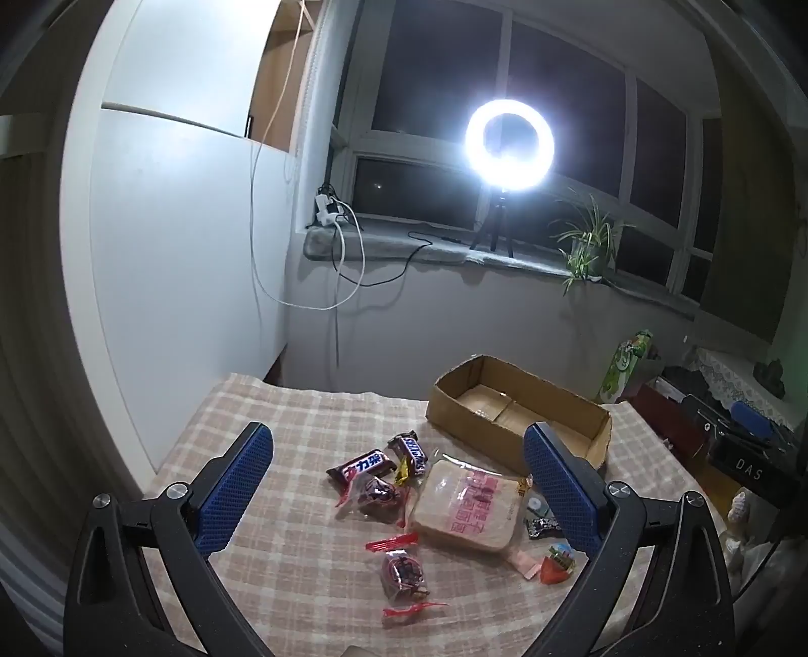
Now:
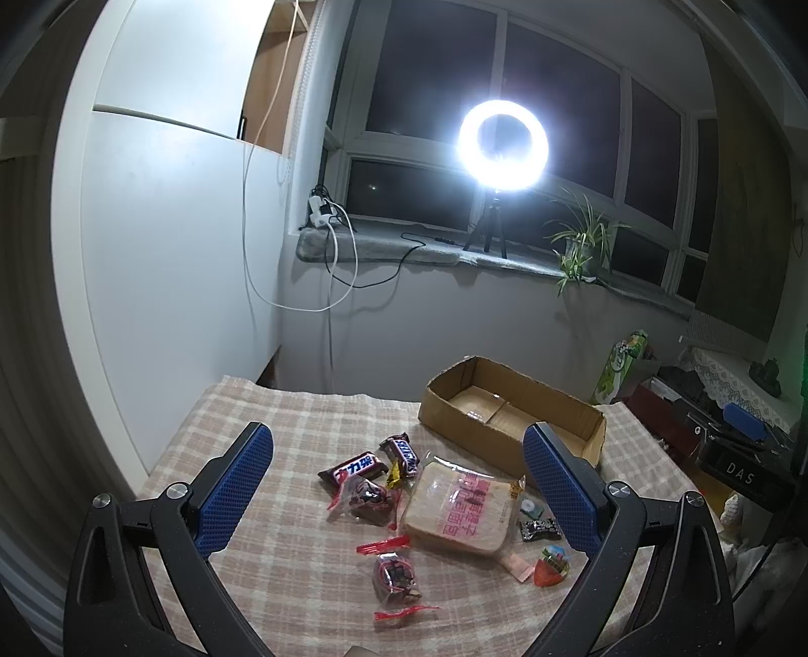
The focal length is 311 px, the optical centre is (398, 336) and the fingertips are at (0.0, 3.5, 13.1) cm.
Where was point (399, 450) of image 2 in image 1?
[407, 448]
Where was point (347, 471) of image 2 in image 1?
[356, 468]
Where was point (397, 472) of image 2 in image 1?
[405, 470]
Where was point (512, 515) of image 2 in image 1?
[519, 513]
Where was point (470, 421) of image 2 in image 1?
[478, 419]
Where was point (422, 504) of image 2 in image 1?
[430, 501]
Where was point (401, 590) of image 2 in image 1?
[409, 587]
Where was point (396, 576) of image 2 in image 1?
[405, 573]
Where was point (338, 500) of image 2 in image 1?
[346, 497]
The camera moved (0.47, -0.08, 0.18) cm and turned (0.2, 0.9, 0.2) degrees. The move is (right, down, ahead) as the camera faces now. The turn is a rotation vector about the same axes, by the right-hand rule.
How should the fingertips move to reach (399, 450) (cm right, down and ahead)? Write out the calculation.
Match in image 1: (407, 448)
Lens distortion: small
With the camera's turn undone = (407, 448) rotated by (-0.2, -0.9, -0.2) degrees = (403, 449)
Parallax in x = 403 − 399 = 4 px, too small to triangulate
Depth ≈ 35.9 cm
Right of the camera ≈ 0.1 cm
Down from the camera ≈ 13.8 cm
From the fingertips = (right, down, depth) − fingertips = (0.1, 13.8, 35.9) − (0.0, 3.5, 13.1) = (0.1, 10.3, 22.8) cm
Is that point where the fingertips would close? no
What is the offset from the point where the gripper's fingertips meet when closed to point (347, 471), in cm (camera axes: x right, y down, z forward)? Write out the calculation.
Match in image 1: (356, 468)
Lens distortion: small
With the camera's turn undone = (356, 468) rotated by (-0.2, -0.9, -0.2) degrees = (351, 470)
Parallax in x = 351 − 347 = 4 px, too small to triangulate
Depth ≈ 31.6 cm
Right of the camera ≈ -5.6 cm
Down from the camera ≈ 14.8 cm
From the fingertips = (right, down, depth) − fingertips = (-5.6, 14.8, 31.6) − (0.0, 3.5, 13.1) = (-5.6, 11.3, 18.5) cm
Is that point where the fingertips would close? no
